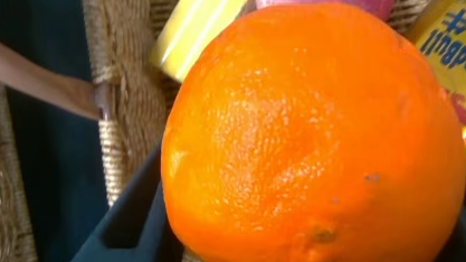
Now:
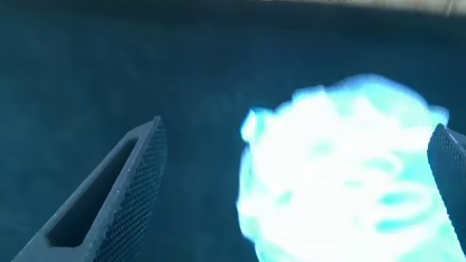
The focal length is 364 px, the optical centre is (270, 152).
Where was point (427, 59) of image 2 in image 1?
out of view
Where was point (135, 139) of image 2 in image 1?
on the gripper
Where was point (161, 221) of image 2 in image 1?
out of view
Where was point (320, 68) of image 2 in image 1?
out of view
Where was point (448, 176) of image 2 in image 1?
on the gripper
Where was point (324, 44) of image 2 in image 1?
out of view
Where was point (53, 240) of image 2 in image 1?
on the gripper
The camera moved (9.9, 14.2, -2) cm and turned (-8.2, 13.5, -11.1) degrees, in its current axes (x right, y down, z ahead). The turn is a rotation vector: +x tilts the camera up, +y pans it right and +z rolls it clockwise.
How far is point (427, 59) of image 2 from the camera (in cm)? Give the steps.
Same point in image 1: out of view, so can't triangulate
Depth by eye ≈ 27.2 cm
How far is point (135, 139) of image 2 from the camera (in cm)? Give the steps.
Same point in image 1: it moves with the camera, so can't triangulate
Depth by eye ≈ 11.4 cm
